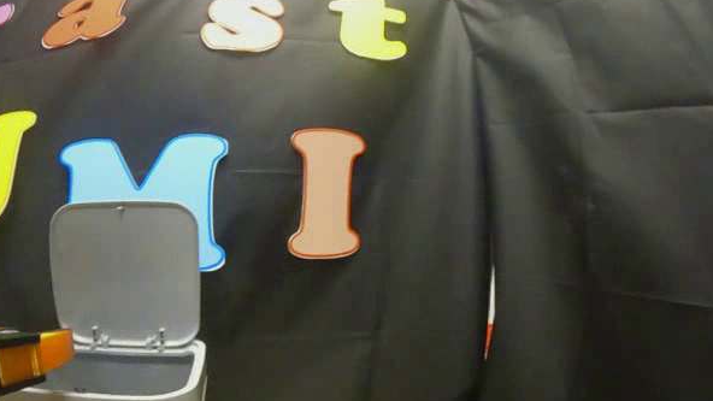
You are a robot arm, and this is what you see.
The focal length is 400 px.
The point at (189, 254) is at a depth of 42.0 cm.
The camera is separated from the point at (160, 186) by 66.5 cm.
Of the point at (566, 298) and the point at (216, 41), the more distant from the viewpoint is the point at (216, 41).
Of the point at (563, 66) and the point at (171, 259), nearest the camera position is the point at (171, 259).
